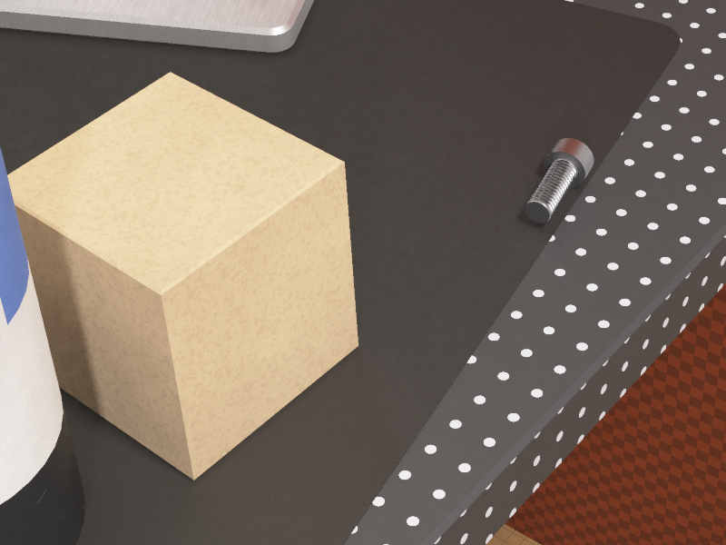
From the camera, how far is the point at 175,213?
48.4 centimetres

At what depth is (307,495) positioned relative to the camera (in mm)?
504

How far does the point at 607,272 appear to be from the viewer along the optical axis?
0.571 m

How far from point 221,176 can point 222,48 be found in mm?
194

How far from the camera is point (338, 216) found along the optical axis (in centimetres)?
50.9

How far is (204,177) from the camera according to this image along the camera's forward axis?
0.496 m

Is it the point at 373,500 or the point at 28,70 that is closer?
the point at 373,500

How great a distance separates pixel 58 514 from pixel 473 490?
121 millimetres

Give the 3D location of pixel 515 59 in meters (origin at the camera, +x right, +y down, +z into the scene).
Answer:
(0.059, -0.083, 0.665)

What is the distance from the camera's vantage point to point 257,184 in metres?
0.492

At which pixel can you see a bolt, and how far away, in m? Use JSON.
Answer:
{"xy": [559, 177], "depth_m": 0.590}

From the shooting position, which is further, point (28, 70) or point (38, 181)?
point (28, 70)

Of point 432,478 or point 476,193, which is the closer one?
point 432,478

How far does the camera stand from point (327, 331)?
1.742 feet

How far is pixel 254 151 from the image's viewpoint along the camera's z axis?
50.4cm

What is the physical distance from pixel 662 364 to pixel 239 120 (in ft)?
2.132

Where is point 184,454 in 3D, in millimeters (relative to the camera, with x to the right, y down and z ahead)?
(-53, 54, 505)

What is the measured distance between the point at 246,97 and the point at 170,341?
203 mm
